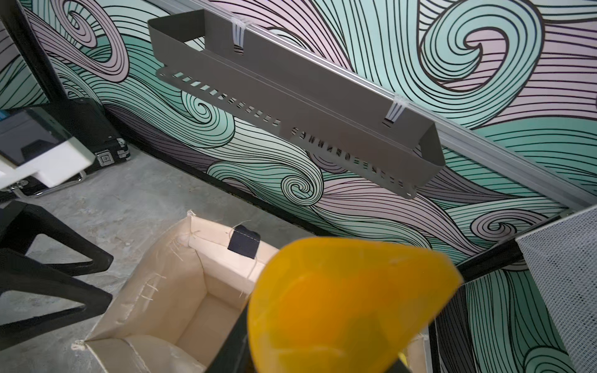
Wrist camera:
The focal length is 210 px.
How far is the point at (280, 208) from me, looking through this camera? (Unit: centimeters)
63.7
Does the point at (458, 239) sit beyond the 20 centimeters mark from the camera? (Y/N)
Y
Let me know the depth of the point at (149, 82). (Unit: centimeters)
51.3
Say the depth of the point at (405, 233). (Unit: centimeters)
55.3
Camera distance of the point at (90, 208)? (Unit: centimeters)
46.0
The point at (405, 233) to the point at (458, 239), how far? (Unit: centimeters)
11.8
